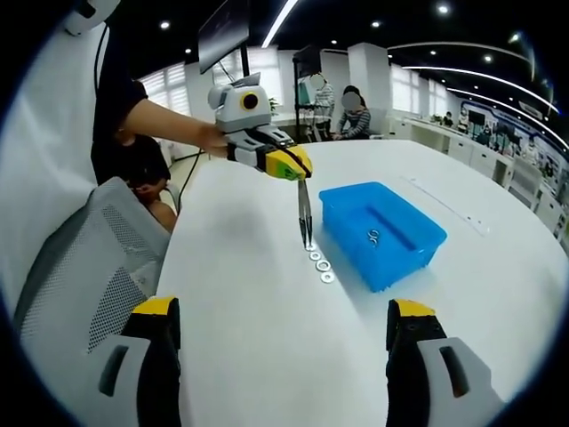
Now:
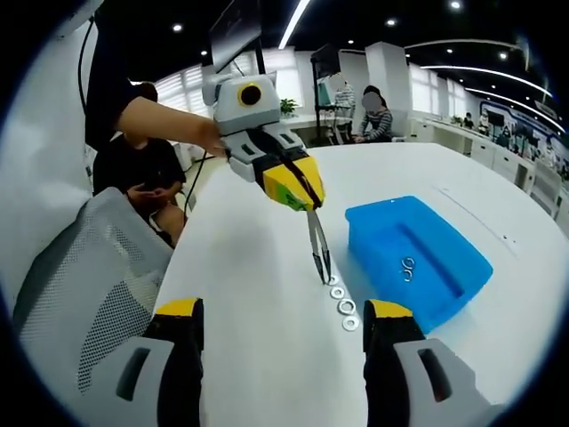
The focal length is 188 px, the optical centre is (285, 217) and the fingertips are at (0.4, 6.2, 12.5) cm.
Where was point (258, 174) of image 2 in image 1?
[260, 157]
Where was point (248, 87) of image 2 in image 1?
[248, 95]
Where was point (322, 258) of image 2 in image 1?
[306, 223]
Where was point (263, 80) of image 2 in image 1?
[259, 90]
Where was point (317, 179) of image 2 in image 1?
[307, 158]
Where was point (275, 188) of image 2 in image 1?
[275, 165]
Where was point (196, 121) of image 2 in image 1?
[197, 123]
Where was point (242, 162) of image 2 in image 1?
[246, 150]
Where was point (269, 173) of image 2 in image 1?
[271, 154]
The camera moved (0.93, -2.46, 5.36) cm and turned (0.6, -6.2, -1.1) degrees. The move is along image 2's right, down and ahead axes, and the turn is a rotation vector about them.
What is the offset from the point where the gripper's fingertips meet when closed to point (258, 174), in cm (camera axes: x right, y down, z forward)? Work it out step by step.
Same point in image 1: (260, 157)
Lens distortion: too large to triangulate
Estimated depth ≈ 16.1 cm
Right of the camera = (x - centre x) × depth / focal length = (258 - 285) × 16.1 / 188 = -2.3 cm
Down from the camera = (y - centre y) × depth / focal length = (174 - 217) × 16.1 / 188 = -3.7 cm
From the fingertips = (right, down, depth) - fingertips = (-2.3, -3.7, 16.1) - (0.4, 6.2, 12.5) = (-2.7, -9.9, 3.6) cm
Between the fingers? no
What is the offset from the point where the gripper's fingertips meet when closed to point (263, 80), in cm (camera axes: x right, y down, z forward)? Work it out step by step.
Same point in image 1: (259, 90)
Lens distortion: too large to triangulate
Estimated depth ≈ 16.3 cm
Right of the camera ≈ -2.4 cm
Down from the camera ≈ -14.8 cm
From the fingertips = (right, down, depth) - fingertips = (-2.4, -14.8, 16.3) - (0.4, 6.2, 12.5) = (-2.8, -21.0, 3.8) cm
Between the fingers? no
